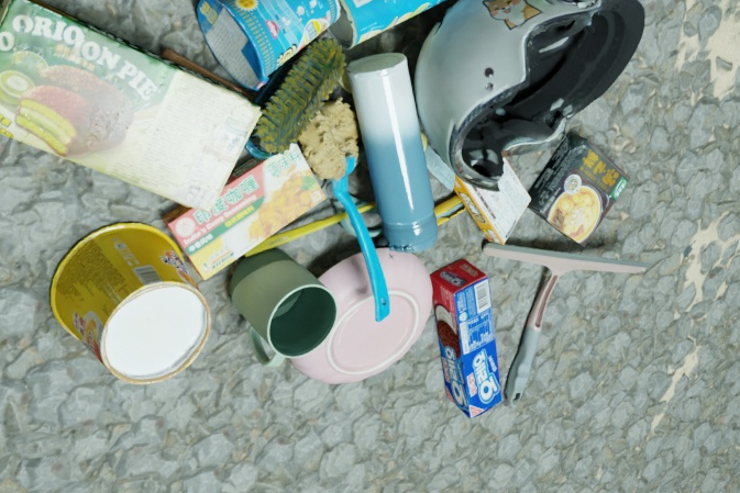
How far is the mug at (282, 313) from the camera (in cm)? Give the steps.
Edges: (260, 253), (309, 352)
Real size across the line of sight ≈ 11.8 cm
Apparent size = √((309 − 260)² + (352 − 253)²) = 110 px
Focal length ≈ 1010 px
Distance = focal length × real size / apparent size = 1010 × 11.8 / 110 = 108.3 cm
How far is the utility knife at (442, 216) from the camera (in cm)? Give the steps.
Edges: (387, 244), (464, 207)
Real size across the line of sight ≈ 10.3 cm
Apparent size = √((464 − 387)² + (244 − 207)²) = 85 px
Distance = focal length × real size / apparent size = 1010 × 10.3 / 85 = 122.4 cm
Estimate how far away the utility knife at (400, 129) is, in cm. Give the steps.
Edges: (384, 53), (418, 206)
Real size across the line of sight ≈ 17.3 cm
Apparent size = √((418 − 384)² + (206 − 53)²) = 157 px
Distance = focal length × real size / apparent size = 1010 × 17.3 / 157 = 111.3 cm
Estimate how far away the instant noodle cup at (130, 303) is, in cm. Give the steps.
Edges: (75, 244), (196, 358)
Real size across the line of sight ≈ 16.2 cm
Apparent size = √((196 − 75)² + (358 − 244)²) = 166 px
Distance = focal length × real size / apparent size = 1010 × 16.2 / 166 = 98.6 cm
